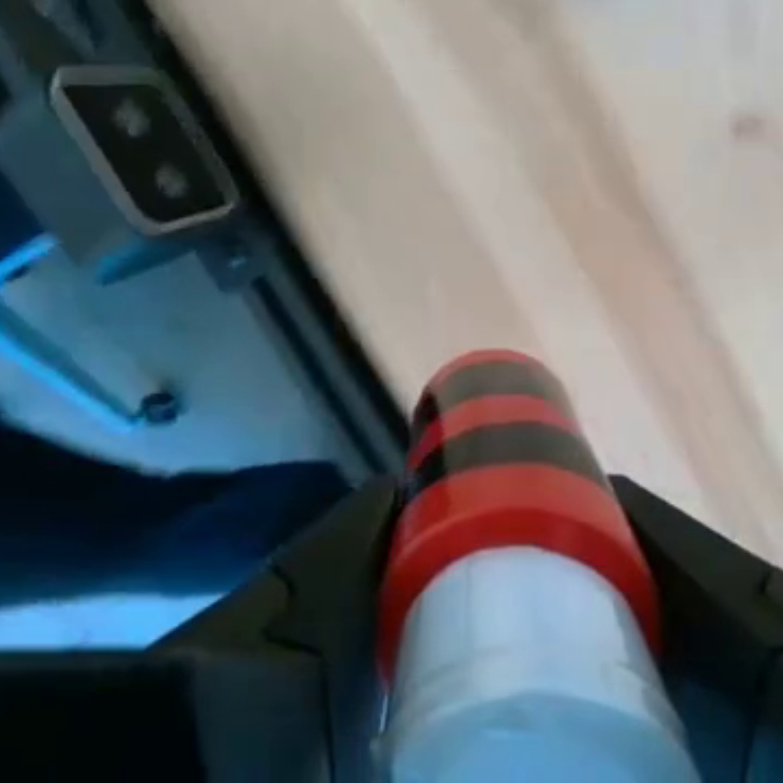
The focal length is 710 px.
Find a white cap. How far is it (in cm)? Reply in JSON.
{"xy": [529, 697], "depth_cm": 5.3}
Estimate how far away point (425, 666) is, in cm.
6.1
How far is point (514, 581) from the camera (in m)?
0.067
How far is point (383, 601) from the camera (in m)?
0.077
